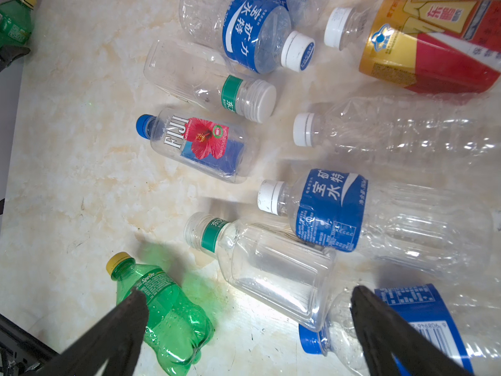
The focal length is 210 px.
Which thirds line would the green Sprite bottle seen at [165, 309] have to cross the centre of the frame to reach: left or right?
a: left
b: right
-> b
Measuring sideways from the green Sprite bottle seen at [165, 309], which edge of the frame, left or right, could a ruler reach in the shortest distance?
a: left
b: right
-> a
